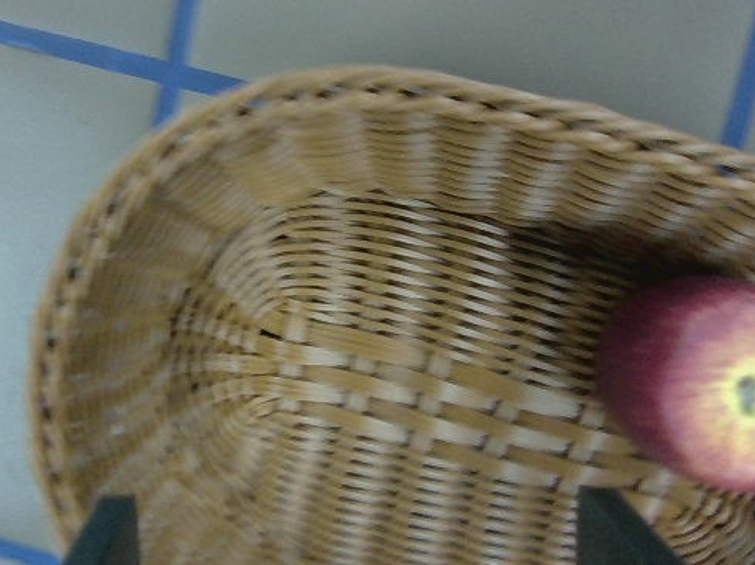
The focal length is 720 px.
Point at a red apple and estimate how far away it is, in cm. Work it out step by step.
Position in the image: (695, 353)
Edges: (695, 277), (695, 478)
Span in the image = 478 - 277 = 201 px
True span ≈ 7.1 cm
Depth = focal length * true span / span in the image = 720 * 7.1 / 201 = 25.4 cm
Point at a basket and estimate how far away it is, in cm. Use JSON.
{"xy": [322, 314], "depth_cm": 30.4}
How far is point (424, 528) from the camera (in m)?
0.310
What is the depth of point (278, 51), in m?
0.309
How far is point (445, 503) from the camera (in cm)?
30.7
